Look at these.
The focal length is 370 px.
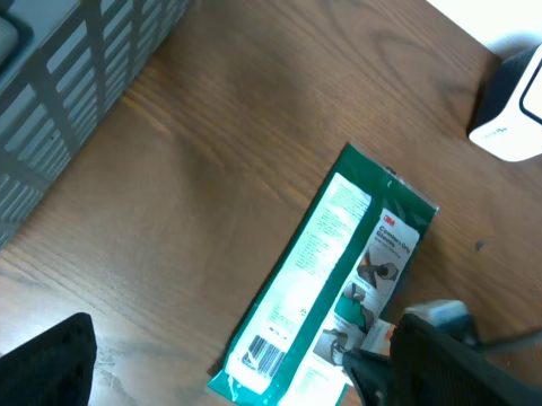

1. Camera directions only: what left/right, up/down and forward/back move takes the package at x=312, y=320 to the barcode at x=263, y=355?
left by 2.0 inches, down by 1.1 inches, back by 0.7 inches
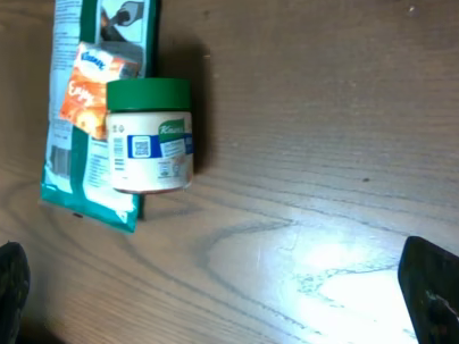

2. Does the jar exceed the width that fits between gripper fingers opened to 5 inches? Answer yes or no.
no
